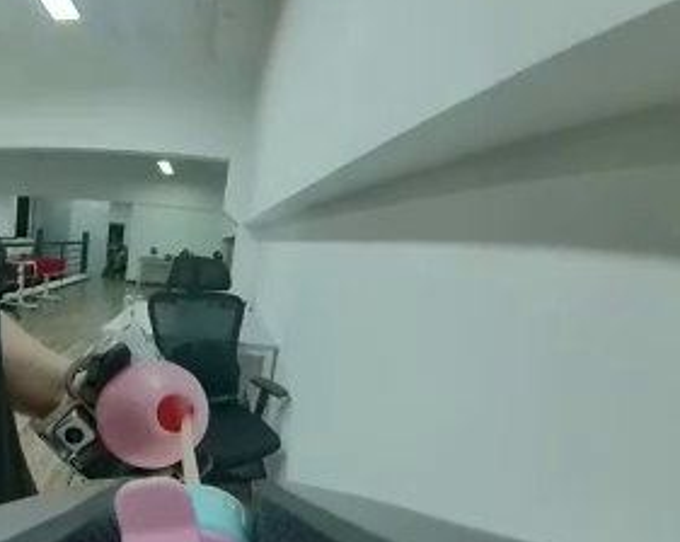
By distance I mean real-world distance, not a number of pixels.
pixel (163, 64)–pixel (139, 252) distance: 2.62 meters
pixel (78, 214) minus pixel (376, 436) depth: 3.41 meters
pixel (139, 252) camera distance: 4.52 meters
